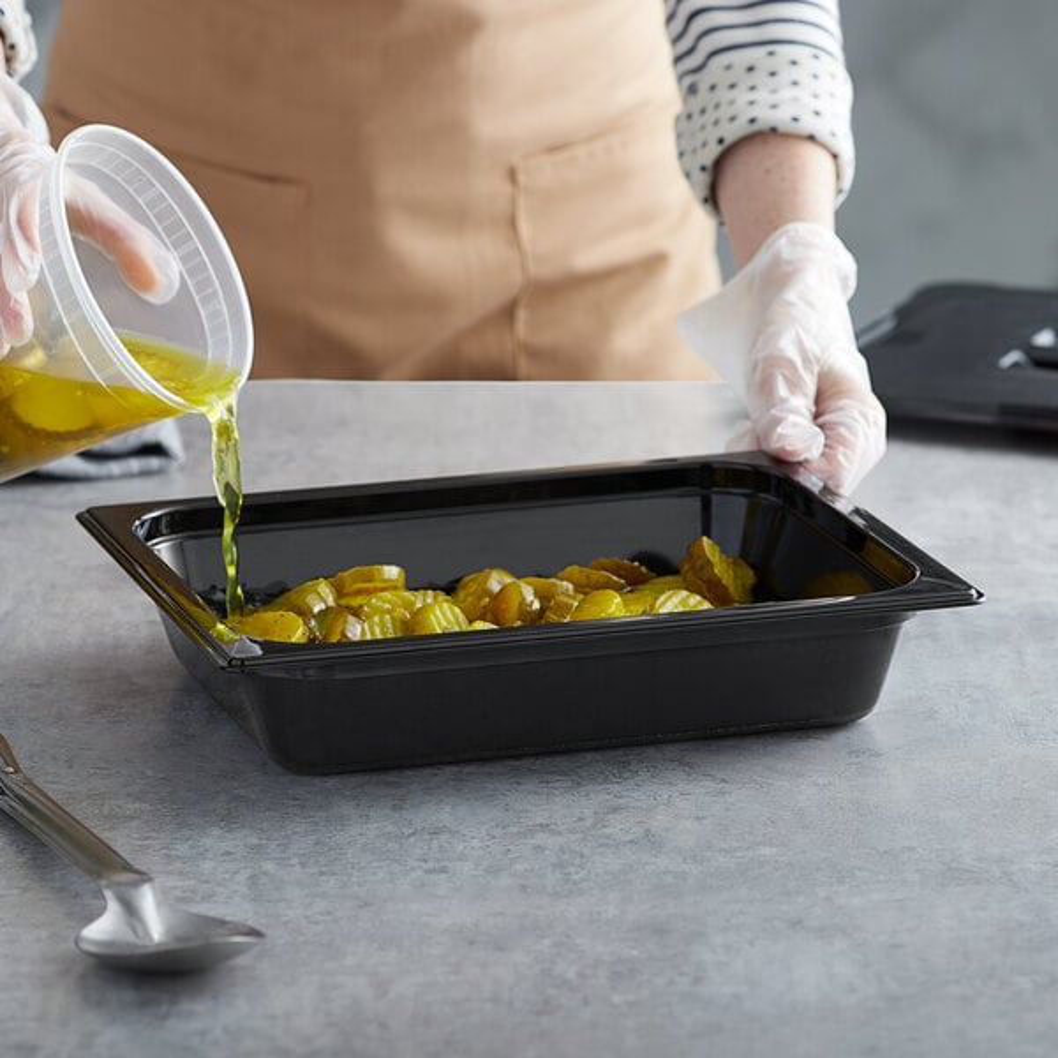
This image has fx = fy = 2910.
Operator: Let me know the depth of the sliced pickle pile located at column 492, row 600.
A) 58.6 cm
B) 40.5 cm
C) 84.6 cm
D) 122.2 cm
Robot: D
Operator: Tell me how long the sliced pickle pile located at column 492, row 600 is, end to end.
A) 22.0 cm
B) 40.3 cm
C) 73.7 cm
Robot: A
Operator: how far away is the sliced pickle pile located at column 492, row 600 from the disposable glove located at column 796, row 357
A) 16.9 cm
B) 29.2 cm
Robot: B
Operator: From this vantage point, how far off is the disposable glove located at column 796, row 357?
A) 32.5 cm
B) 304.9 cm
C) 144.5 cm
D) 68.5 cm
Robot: C
